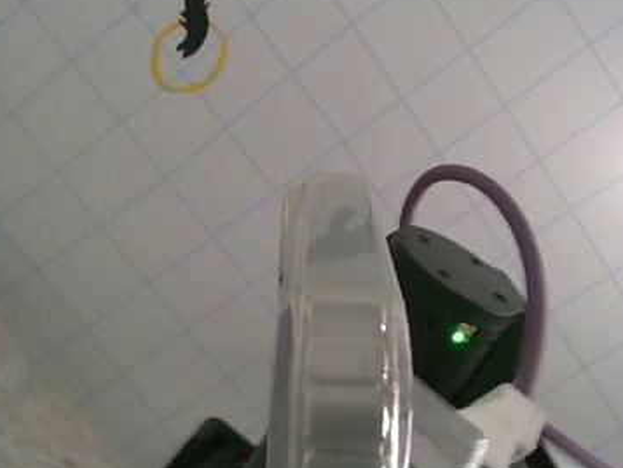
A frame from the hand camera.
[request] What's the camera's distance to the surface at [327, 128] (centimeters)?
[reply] 68.3 cm.
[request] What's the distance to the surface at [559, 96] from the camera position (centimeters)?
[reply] 67.2 cm.
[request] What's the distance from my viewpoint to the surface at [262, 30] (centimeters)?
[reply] 66.3 cm.
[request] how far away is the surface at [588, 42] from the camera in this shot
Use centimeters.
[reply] 65.9 cm.
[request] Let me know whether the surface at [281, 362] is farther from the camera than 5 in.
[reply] Nope.
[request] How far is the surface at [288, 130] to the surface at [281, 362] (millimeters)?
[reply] 628 mm.
